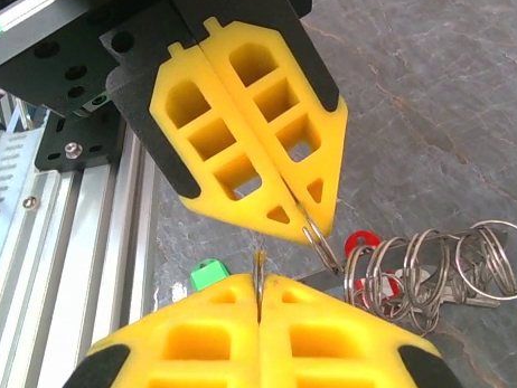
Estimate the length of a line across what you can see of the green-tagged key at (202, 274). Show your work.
True span ≈ 2.3 cm
Edge pixels: (190, 281), (223, 264)
Span in pixels = √((223 - 190)² + (281 - 264)²) = 37 px
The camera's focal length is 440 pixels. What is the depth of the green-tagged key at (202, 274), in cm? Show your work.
Depth = focal length · true span / span in pixels = 440 · 2.3 / 37 = 27.4 cm
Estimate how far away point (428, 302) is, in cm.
22.3
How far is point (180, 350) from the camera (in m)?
0.071
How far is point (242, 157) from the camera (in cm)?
11.5
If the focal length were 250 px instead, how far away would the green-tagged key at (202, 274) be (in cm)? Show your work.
Depth = focal length · true span / span in pixels = 250 · 2.3 / 37 = 15.5 cm
